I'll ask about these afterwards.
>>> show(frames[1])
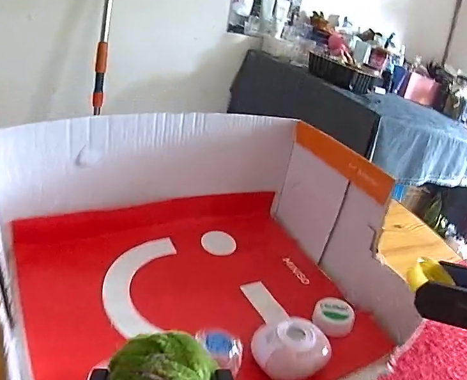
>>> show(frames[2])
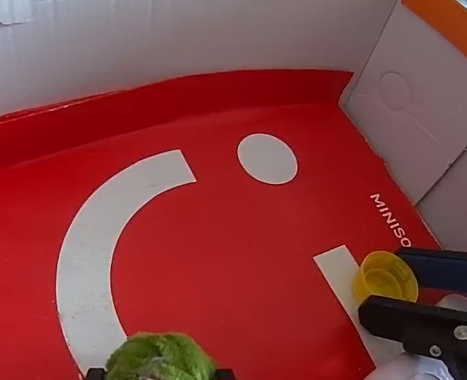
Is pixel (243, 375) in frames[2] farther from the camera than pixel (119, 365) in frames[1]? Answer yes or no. Yes
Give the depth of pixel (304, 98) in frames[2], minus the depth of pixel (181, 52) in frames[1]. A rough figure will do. -111 cm
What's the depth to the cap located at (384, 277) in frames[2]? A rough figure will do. 16 cm
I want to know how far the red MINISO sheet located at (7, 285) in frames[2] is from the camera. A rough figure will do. 12 cm
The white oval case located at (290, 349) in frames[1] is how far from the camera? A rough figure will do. 23 cm
